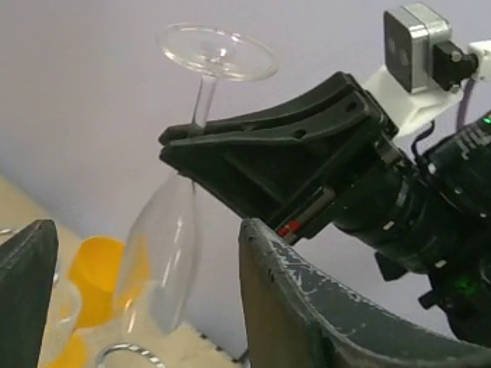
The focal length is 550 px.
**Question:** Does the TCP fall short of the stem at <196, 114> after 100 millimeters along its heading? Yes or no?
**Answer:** Yes

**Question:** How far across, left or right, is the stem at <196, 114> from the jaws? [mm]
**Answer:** 21 millimeters to the right

